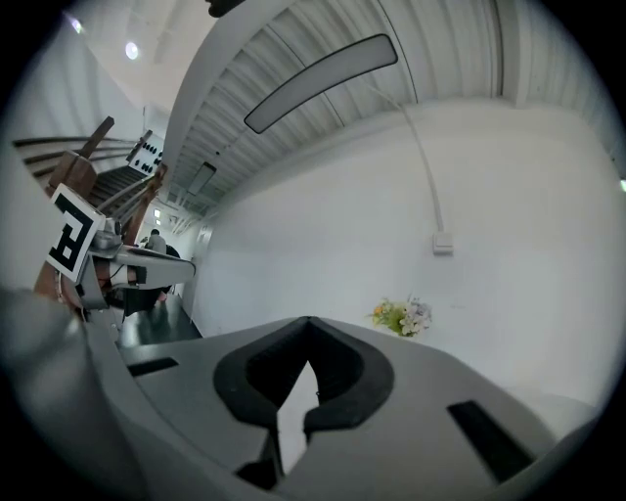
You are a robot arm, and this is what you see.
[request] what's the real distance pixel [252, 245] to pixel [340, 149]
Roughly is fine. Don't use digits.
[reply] One thousand two hundred thirty-one millimetres.
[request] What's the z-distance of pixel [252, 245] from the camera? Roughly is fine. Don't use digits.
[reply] One thousand four hundred thirty-two millimetres.
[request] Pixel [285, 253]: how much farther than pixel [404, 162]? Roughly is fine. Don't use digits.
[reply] Three hundred forty-five millimetres.
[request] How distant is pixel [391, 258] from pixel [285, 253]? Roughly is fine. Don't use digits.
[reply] Seven hundred thirty-five millimetres.
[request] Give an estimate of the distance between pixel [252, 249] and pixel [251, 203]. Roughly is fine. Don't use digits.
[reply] Seven hundred thirty-nine millimetres.
